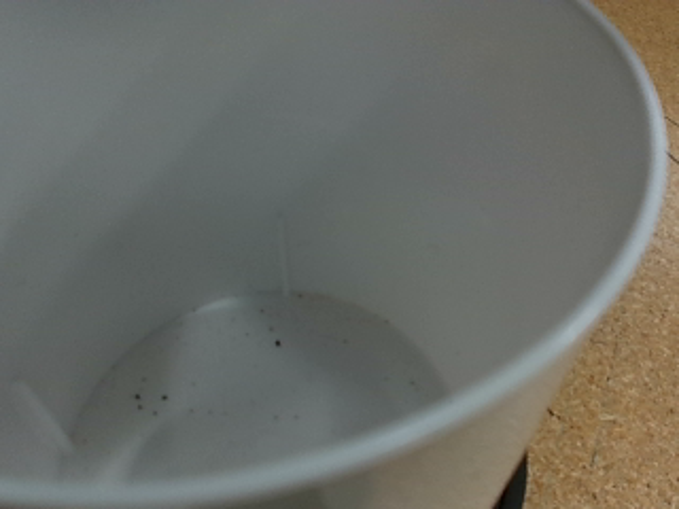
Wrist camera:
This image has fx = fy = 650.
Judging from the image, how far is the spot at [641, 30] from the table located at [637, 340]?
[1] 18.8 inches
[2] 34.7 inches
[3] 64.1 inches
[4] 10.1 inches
4
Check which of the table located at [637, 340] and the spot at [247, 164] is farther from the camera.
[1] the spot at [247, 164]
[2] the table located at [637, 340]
2
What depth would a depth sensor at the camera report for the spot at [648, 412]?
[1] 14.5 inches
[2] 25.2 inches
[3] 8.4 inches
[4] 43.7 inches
3
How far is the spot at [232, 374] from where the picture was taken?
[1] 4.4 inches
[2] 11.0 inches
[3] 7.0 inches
3
